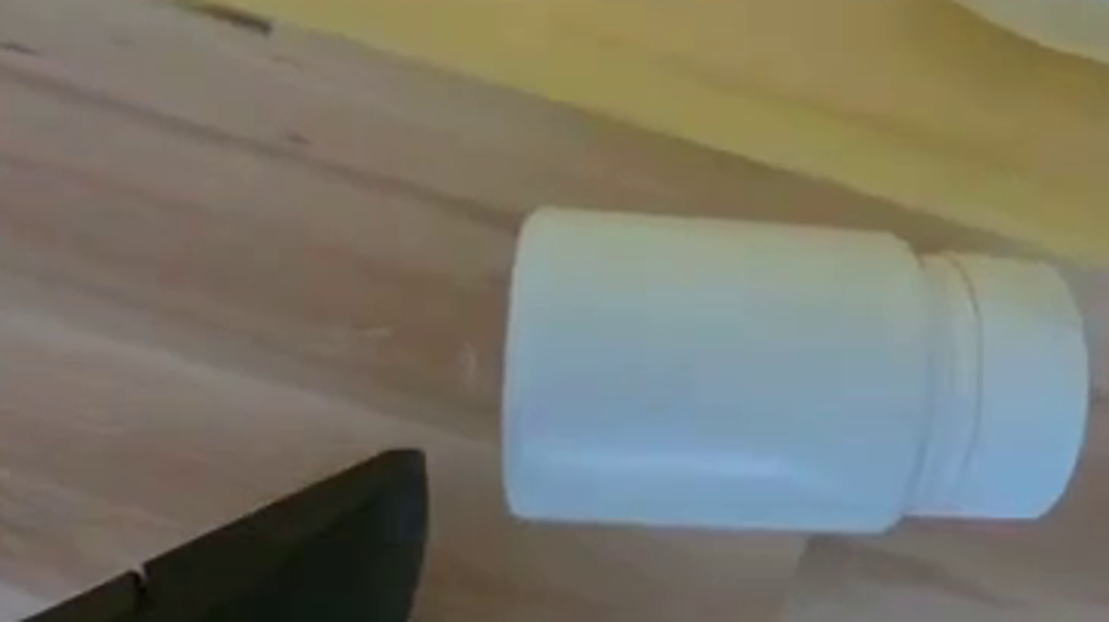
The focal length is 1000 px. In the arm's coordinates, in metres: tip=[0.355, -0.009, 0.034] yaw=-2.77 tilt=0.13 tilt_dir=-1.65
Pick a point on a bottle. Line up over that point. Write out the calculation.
Bottle: at (779, 375)
Where the gripper would land: (787, 457)
Offset right in the image ≈ 0.000 m
Offset up in the image ≈ 0.010 m
Image right, in the arm's axes = (cos(yaw), sin(yaw)) = (cos(-2.77), sin(-2.77)) = (-0.932, -0.363)
Image up, in the arm's axes = (-sin(yaw), cos(yaw)) = (0.363, -0.932)
Move = offset right × image right + offset up × image up = 0.000 × (-0.932, -0.363) + 0.010 × (0.363, -0.932) = (0.004, -0.009) m
Goal = tip + move = (0.355, -0.009) + (0.004, -0.009) = (0.359, -0.018) m
Length of the move = √(0.004² + (-0.009)²) = 0.010 m
Lined up before moving (within 0.02 m)? 0.010 < 0.02, so yes
